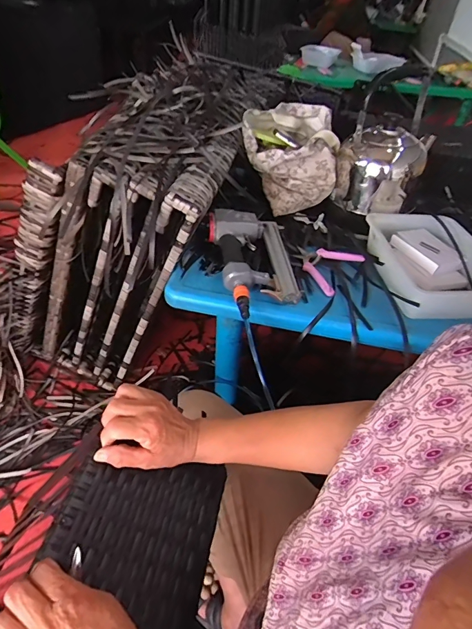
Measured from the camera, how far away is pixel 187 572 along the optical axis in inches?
17.61

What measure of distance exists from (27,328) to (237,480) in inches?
30.94

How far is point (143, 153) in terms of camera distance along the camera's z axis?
70.4 centimetres

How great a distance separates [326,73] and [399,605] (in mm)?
2528

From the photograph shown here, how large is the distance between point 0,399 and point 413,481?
1.12 meters

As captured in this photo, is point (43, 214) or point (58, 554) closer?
point (58, 554)

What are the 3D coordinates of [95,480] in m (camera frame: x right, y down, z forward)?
(-0.162, 0.191, 0.446)

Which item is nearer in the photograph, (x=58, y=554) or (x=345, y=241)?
(x=58, y=554)

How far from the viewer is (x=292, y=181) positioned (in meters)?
0.89

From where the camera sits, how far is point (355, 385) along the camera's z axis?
1.29 m

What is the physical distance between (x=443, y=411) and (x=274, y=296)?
1.593ft

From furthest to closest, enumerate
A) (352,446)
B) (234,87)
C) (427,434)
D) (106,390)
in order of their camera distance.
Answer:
(106,390) > (234,87) > (352,446) > (427,434)

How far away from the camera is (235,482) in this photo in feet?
1.86

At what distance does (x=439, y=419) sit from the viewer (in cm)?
23.9

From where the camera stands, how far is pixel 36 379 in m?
1.13

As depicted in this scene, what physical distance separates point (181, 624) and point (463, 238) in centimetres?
84.4

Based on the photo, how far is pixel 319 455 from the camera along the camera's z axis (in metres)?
0.47

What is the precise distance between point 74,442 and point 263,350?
0.62m

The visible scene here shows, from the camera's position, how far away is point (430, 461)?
0.791 ft

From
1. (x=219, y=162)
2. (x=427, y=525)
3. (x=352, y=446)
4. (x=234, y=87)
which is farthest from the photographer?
(x=234, y=87)

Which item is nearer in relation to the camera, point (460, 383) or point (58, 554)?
point (460, 383)

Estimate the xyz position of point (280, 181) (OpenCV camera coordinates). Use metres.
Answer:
(0.104, -0.311, 0.901)

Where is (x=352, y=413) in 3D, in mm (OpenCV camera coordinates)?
(141, 120, 470)
